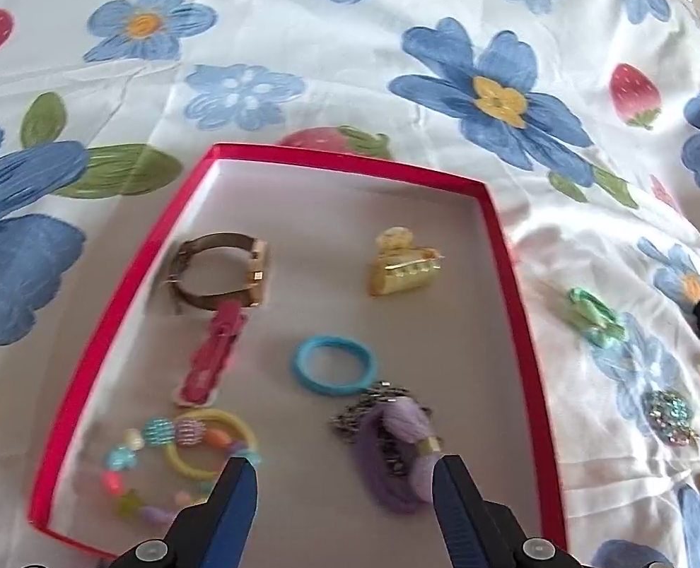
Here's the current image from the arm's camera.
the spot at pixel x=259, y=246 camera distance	0.24 meters
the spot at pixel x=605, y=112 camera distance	0.56 meters
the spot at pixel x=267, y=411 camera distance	0.19 meters
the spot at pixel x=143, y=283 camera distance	0.22 meters
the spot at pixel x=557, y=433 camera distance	0.21 meters
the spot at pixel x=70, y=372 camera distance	0.19 meters
